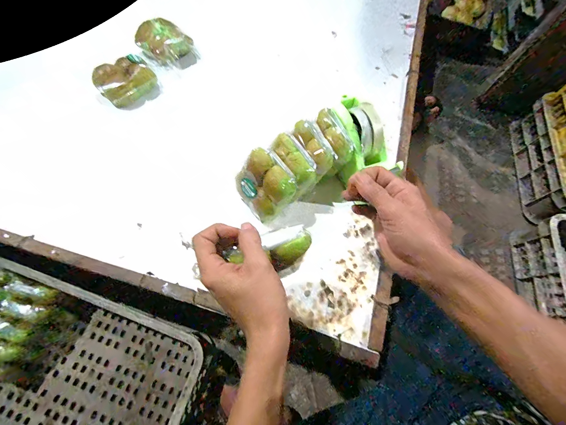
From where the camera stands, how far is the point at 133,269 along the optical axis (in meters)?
0.417

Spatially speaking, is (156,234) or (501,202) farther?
(501,202)

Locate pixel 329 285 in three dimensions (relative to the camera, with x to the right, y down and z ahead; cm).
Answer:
(7.8, 12.2, 43.9)

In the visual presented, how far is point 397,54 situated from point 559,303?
73.6cm

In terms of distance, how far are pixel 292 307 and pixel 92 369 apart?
535 millimetres

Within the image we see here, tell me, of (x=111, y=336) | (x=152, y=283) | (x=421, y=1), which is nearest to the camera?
(x=152, y=283)

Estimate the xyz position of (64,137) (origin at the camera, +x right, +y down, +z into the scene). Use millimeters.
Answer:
(-456, -157, 545)

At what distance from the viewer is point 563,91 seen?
0.775 meters

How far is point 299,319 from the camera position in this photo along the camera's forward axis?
41.0cm

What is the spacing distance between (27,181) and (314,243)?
55.6cm

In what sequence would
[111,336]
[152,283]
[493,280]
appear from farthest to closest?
[111,336] → [152,283] → [493,280]

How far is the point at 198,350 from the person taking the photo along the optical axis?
0.518 meters

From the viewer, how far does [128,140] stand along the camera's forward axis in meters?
0.550

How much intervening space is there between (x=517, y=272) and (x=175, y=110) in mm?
1013

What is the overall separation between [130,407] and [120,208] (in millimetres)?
459

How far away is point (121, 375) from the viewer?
23.79 inches

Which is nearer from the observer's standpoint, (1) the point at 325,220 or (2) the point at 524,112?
(1) the point at 325,220

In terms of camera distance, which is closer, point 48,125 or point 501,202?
point 48,125

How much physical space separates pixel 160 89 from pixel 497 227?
1.017 metres

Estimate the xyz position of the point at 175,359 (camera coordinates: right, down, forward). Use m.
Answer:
(-0.255, 0.351, 0.621)

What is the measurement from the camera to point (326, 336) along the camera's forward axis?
405mm

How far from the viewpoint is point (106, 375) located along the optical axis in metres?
0.601

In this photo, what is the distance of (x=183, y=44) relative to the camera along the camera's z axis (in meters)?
0.561
